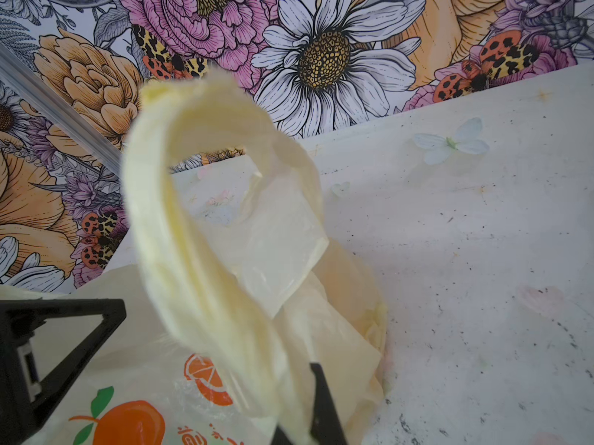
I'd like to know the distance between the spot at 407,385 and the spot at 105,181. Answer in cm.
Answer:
85.1cm.
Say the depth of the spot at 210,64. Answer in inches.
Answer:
20.1in.
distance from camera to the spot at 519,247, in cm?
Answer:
27.5cm.
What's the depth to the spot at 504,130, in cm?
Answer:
37.4cm.
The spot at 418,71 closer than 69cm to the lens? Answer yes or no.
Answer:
Yes.
